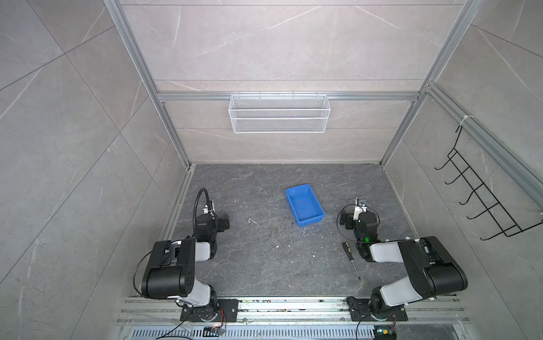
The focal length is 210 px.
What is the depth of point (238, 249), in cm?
90.3
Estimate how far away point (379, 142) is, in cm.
116.8
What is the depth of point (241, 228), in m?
0.966
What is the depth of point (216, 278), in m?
0.824
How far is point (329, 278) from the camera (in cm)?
82.5
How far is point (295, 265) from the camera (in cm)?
85.7
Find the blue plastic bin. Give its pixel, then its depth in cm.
(305, 206), 100.7 cm
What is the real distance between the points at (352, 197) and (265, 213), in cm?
46.5
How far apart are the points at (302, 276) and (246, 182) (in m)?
0.560
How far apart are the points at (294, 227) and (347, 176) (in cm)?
45.8
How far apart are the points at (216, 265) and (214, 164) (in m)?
0.592
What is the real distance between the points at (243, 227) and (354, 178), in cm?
67.3
